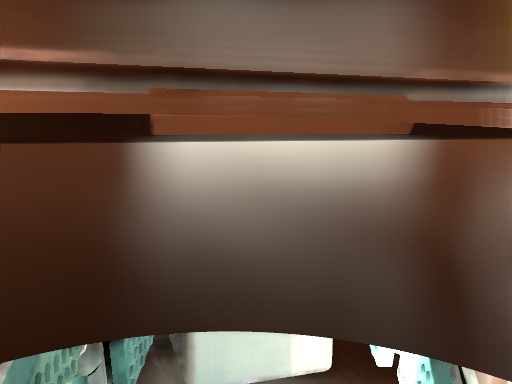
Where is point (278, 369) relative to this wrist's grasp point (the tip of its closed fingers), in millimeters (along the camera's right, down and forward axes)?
(8, 35, 11)

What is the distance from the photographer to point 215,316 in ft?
0.066

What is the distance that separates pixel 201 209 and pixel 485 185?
3.5cm

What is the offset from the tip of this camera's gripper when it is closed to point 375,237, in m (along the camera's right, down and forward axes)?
(0.009, -0.018, -0.099)

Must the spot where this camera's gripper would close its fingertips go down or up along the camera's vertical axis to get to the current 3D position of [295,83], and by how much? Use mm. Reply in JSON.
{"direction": "up", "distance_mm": 47}

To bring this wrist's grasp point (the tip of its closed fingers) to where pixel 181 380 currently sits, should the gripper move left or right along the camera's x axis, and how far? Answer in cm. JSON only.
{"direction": "left", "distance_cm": 2.7}

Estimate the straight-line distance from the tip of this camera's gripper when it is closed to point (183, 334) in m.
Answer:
0.033

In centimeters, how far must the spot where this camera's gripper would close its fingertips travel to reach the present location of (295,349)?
3.5

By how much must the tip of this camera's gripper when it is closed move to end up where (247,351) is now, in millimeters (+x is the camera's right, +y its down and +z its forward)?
(-2, 28, 7)

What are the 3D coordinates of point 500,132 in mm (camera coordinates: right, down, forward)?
(62, -15, 112)

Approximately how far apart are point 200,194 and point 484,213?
0.026 meters

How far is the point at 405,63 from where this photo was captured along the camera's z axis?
3.80 inches

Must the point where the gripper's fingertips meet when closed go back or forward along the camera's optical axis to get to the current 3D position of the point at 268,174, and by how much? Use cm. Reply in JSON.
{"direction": "back", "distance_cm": 7.6}

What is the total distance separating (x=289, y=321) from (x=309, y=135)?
0.256 ft

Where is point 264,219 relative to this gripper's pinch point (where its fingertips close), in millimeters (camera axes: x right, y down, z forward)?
(1, -20, -95)

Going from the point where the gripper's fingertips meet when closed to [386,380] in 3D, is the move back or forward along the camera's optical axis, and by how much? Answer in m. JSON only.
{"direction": "forward", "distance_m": 0.029}

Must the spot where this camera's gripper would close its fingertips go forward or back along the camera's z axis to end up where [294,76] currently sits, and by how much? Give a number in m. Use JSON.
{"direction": "back", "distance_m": 0.027}

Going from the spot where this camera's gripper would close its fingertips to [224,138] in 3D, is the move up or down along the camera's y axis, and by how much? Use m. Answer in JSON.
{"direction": "up", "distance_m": 0.033}

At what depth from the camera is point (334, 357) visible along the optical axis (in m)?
0.179

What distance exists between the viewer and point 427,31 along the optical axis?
0.234 feet
